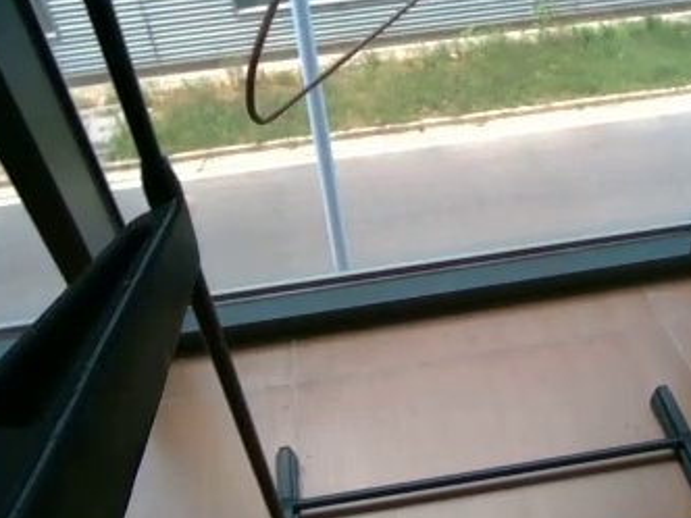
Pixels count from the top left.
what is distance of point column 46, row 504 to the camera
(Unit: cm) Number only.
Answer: 11.7
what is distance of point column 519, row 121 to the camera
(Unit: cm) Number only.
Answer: 125.8
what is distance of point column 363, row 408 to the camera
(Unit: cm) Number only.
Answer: 108.3
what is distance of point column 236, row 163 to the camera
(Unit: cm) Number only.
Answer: 122.9
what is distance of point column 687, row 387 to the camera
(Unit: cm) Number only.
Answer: 105.7
